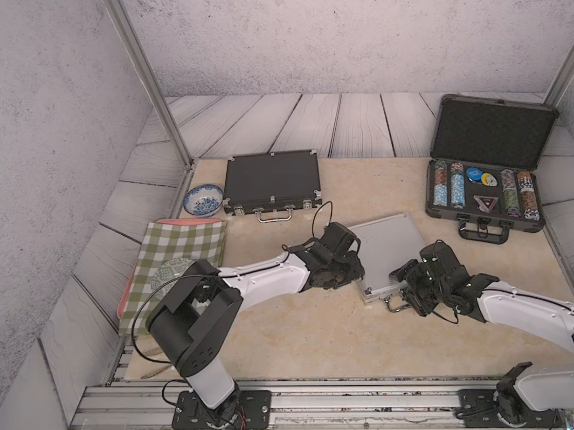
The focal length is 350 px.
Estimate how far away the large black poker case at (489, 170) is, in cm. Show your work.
Edge pixels: (479, 242), (499, 98)
Real size ≈ 42.6 cm
Apparent size = sqrt((499 - 479)^2 + (242 - 98)^2) = 145 px
Distance = focal length * real size / apparent size = 350 * 42.6 / 145 = 102.8 cm
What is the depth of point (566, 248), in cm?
104.1
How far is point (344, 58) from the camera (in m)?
1.00
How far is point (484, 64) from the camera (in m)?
1.01
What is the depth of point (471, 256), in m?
1.00
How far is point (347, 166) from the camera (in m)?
1.22
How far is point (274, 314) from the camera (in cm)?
89.0
